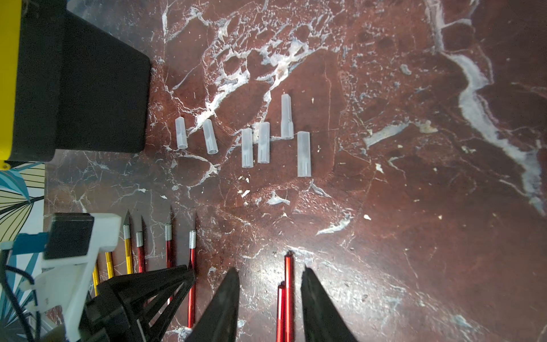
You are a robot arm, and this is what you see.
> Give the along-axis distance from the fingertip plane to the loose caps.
Something like 5.3 inches.
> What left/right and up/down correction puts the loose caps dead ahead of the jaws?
1.0 inches to the left and 0.5 inches up.
